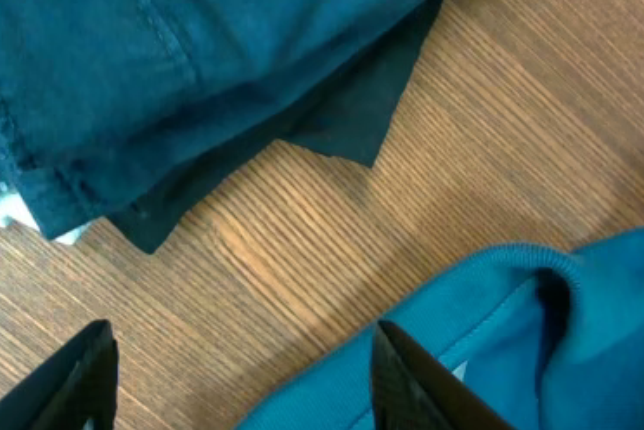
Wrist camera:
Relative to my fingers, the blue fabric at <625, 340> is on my right.
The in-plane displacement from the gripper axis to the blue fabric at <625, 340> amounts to 14 centimetres right and 8 centimetres down.
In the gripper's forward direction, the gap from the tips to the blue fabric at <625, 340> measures 8 centimetres.
